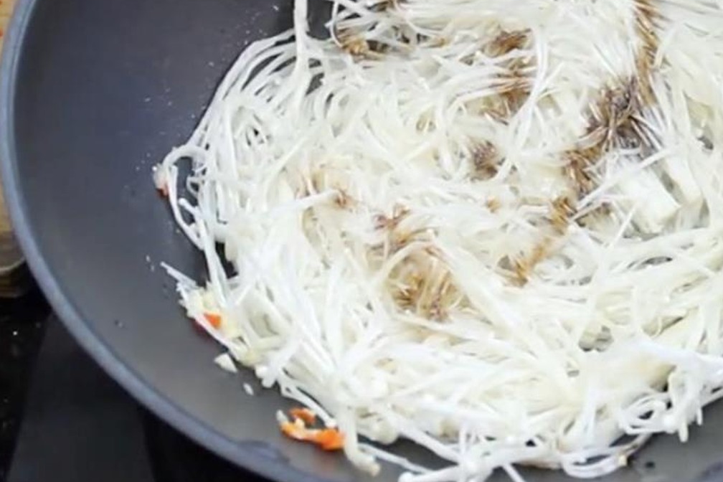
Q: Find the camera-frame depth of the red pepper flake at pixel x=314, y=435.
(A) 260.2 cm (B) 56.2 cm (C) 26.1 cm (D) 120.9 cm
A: (B) 56.2 cm
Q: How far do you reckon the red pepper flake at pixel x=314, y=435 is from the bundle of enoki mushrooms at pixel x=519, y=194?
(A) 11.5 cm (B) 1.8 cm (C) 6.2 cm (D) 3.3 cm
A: (A) 11.5 cm
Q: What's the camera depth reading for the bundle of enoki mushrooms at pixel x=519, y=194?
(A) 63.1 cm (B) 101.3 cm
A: (A) 63.1 cm
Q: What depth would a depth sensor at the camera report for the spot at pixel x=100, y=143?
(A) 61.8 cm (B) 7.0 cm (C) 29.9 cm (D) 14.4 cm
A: (A) 61.8 cm
